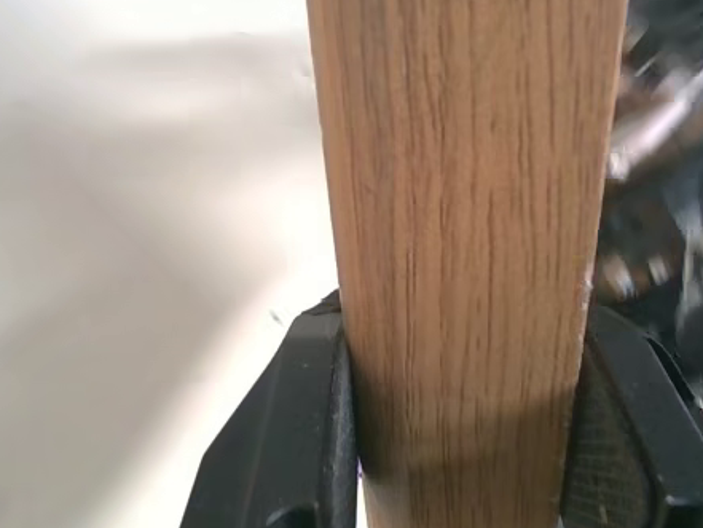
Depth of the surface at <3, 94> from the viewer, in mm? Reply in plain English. It's about 196 mm away.
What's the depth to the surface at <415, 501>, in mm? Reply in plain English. Looks like 84 mm.
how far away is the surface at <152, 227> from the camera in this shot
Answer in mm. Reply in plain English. Depth: 219 mm.
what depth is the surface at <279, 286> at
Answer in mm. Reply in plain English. Around 261 mm.
